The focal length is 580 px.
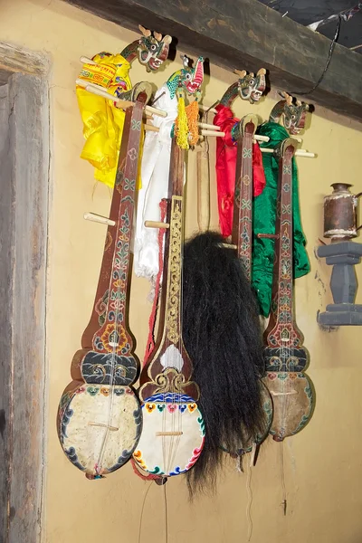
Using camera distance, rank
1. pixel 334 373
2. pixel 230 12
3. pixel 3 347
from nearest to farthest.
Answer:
pixel 3 347 → pixel 230 12 → pixel 334 373

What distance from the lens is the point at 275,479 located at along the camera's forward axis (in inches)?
87.9

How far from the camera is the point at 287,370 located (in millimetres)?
1974

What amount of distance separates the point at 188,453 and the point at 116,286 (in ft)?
1.75

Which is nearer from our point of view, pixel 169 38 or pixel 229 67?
pixel 169 38

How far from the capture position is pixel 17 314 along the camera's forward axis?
5.26ft

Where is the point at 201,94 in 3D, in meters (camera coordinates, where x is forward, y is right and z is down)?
(1.92, 0.07, -0.58)

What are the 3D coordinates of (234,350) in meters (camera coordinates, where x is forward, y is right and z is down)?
(1.78, 0.16, 0.24)

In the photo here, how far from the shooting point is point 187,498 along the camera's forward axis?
196 centimetres

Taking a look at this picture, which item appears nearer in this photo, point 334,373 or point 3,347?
point 3,347

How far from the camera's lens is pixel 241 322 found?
5.88 ft

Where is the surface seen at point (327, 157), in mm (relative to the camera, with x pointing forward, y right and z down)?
(2523, 632, -491)

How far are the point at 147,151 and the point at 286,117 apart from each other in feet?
2.05

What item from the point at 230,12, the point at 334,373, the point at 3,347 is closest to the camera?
the point at 3,347

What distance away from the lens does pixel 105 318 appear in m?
1.60

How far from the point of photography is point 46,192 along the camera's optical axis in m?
1.68

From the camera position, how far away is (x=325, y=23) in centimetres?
225

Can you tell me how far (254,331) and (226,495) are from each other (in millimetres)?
667

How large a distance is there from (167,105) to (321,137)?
0.96 m

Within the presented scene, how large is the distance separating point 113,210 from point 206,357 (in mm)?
520

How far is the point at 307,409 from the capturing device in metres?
2.01

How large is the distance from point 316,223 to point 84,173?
3.61 ft

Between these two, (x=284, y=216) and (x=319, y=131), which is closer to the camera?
(x=284, y=216)
